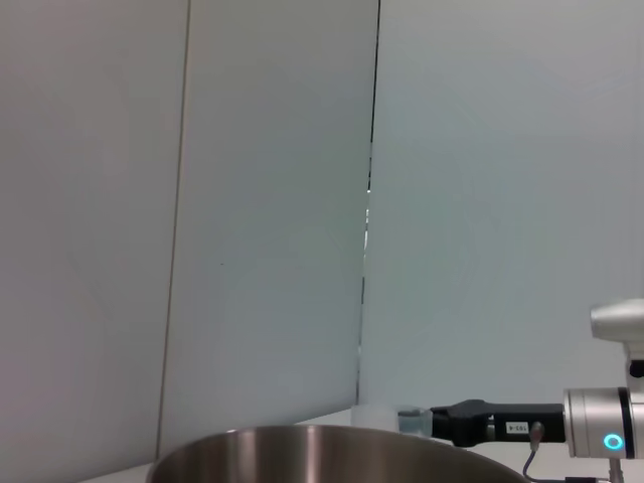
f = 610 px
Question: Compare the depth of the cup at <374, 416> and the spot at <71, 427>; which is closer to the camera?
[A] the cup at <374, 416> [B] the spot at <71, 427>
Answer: [B] the spot at <71, 427>

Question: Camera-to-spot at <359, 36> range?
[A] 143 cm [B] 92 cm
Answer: [B] 92 cm

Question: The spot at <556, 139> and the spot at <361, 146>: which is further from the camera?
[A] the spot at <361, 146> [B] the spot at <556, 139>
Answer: [A] the spot at <361, 146>

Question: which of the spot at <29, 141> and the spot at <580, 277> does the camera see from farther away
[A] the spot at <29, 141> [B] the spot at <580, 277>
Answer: [B] the spot at <580, 277>

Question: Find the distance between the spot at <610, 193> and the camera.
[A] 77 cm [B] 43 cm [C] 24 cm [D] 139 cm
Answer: [A] 77 cm

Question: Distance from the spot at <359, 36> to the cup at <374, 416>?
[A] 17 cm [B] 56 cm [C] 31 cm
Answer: [B] 56 cm

